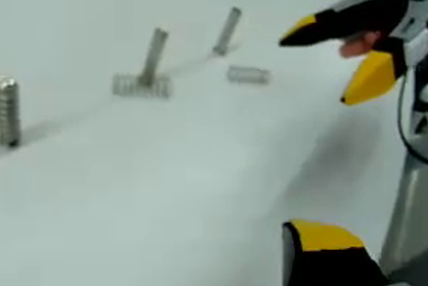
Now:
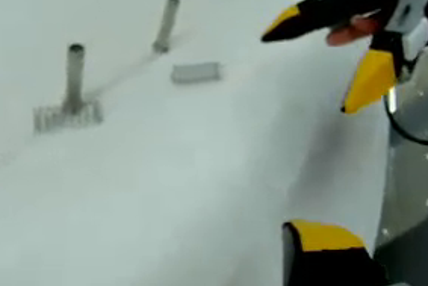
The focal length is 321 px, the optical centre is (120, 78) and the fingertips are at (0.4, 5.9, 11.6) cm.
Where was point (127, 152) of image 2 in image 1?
[188, 124]
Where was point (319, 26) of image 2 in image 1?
[334, 36]
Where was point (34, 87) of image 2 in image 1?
[113, 60]
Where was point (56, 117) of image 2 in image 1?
[132, 86]
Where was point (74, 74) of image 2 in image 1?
[153, 54]
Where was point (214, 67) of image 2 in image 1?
[262, 73]
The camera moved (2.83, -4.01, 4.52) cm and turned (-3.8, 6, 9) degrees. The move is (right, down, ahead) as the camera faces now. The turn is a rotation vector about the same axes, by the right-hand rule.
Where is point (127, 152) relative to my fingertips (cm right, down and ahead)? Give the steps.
Same point in image 1: (188, 124)
Lens distortion: small
Without the rotation = (188, 124) rotated by (3.8, -6, -9) degrees = (158, 94)
Shift in y = 94 - 152 = -58 px
Pixels from centre = 94 - 78 = 16 px
Depth = (focal length * move down - pixels from centre * move ahead) / shift = (321 * (-4.01) - 16 * 4.52) / (-58) = (-1287.21 - 72.32) / (-58) = -1359.53 / (-58) = 23.4 cm
Right of the camera = (x - centre x) * depth / focal length = (127 - 120) * 23.4 / 321 = 0.5 cm
Down from the camera = (y - centre y) * depth / focal length = (152 - 78) * 23.4 / 321 = 5.4 cm
From the fingertips = (right, down, depth) - fingertips = (0.5, 5.4, 23.4) - (0.4, 5.9, 11.6) = (0.1, -0.5, 11.8) cm
Is that point where the fingertips would close? no
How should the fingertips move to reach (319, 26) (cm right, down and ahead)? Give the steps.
Same point in image 1: (334, 36)
Lens distortion: too large to triangulate
Depth by eye ~ 25.3 cm
Right of the camera ~ 18.4 cm
Down from the camera ~ -4.8 cm
From the fingertips = (right, down, depth) - fingertips = (18.4, -4.8, 25.3) - (0.4, 5.9, 11.6) = (18.0, -10.7, 13.7) cm
Is that point where the fingertips would close? no
